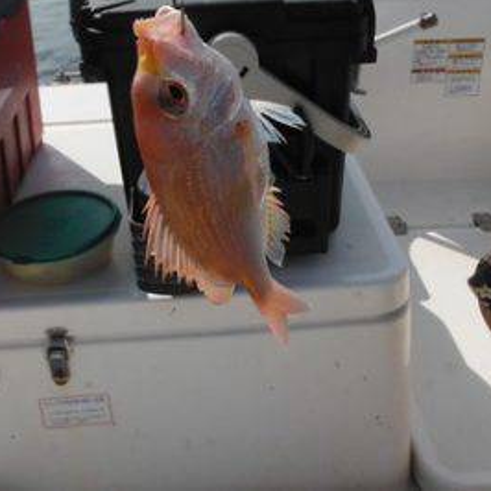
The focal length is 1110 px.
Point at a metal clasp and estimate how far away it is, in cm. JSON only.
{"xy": [59, 355], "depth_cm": 126.1}
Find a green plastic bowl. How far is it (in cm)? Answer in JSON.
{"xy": [56, 235], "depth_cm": 132.3}
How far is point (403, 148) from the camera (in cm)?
242.3
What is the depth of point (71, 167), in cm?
158.7
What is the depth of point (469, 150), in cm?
243.2
